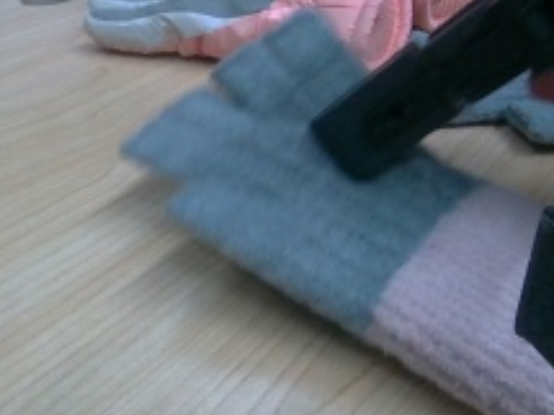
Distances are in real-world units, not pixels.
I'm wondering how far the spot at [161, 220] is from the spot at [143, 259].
I'd say 2 cm.
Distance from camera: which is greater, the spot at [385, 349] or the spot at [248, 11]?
Probably the spot at [248, 11].
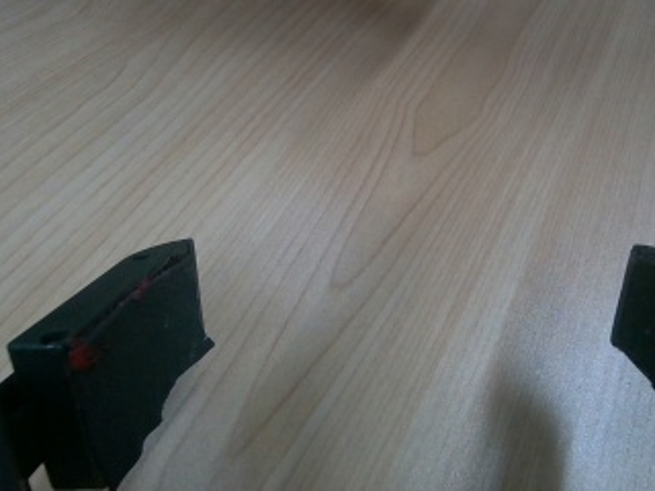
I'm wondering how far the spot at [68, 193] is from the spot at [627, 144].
I'd say 20 cm.
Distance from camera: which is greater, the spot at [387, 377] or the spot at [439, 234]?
Probably the spot at [439, 234].
